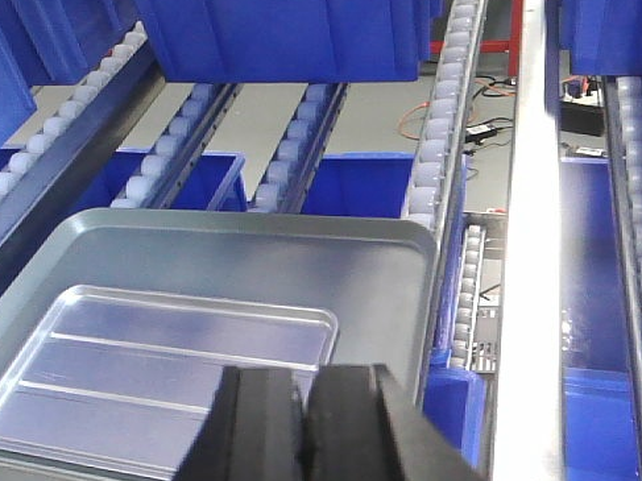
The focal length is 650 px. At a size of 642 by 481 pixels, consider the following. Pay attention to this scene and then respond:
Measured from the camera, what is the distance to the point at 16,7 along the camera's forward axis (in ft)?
2.554

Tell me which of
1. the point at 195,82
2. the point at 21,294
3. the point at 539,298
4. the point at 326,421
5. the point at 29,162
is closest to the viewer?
the point at 326,421

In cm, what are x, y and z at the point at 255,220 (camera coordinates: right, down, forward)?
(-5.7, -1.7, 55.8)

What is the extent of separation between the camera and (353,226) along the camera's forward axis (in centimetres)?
53.6

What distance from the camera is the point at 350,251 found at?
0.527 metres

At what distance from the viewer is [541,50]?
0.678m

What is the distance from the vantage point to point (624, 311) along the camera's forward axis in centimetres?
49.4

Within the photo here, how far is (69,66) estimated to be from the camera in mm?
829

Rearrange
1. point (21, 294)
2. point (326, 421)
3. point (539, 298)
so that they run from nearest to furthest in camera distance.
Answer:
point (326, 421), point (539, 298), point (21, 294)

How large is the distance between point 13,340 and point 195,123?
32.6cm

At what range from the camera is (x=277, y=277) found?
20.30 inches

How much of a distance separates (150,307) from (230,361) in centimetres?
9.0

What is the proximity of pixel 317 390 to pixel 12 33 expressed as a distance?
812mm

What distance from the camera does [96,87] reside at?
747 millimetres

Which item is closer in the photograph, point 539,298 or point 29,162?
point 539,298

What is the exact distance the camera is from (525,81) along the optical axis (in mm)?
644

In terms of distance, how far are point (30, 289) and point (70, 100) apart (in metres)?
0.288

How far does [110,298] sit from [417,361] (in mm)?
250

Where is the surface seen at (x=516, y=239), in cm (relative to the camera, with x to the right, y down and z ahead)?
(14.5, -0.1, 49.3)

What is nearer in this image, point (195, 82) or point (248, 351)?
point (248, 351)

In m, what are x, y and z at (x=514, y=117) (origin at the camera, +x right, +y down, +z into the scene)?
(0.177, -0.113, 0.606)

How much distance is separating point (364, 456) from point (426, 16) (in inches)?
25.85
